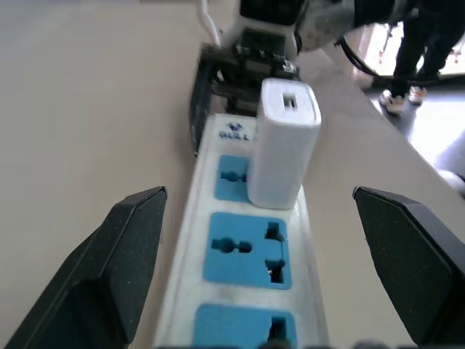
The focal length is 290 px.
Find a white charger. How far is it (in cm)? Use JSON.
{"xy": [288, 115], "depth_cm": 11.0}
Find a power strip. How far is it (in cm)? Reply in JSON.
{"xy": [243, 289], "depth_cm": 10.3}
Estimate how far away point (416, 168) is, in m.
0.216
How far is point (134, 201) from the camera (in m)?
0.082
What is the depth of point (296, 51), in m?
0.252
